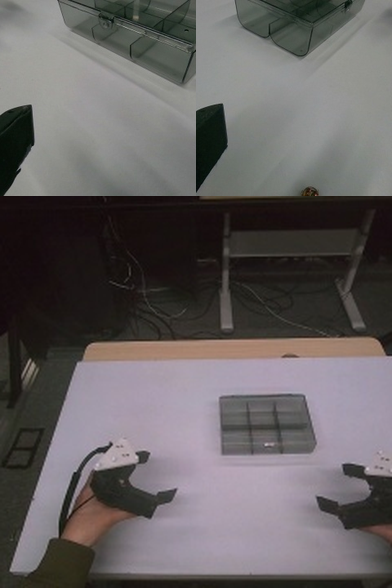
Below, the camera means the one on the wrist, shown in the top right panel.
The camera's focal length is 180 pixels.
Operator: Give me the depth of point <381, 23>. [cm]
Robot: 32.0 centimeters
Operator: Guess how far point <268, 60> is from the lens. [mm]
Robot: 222 millimeters
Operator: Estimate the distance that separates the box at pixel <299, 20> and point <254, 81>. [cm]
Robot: 8.4 centimeters
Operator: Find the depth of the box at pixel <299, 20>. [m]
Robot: 0.197 meters
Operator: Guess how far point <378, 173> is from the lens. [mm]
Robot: 147 millimeters
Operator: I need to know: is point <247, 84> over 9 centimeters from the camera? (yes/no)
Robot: Yes
